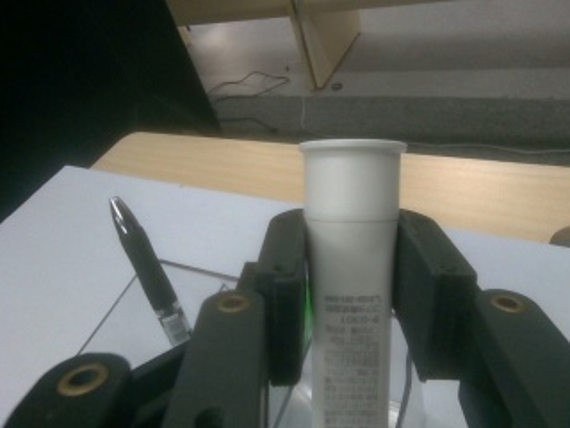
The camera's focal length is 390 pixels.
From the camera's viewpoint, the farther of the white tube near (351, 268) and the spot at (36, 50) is the spot at (36, 50).
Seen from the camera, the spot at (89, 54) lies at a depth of 109.6 cm.
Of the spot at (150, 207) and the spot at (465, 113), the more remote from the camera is the spot at (465, 113).
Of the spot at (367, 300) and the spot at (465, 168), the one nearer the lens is the spot at (367, 300).
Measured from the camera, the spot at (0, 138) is 90.2 cm away.
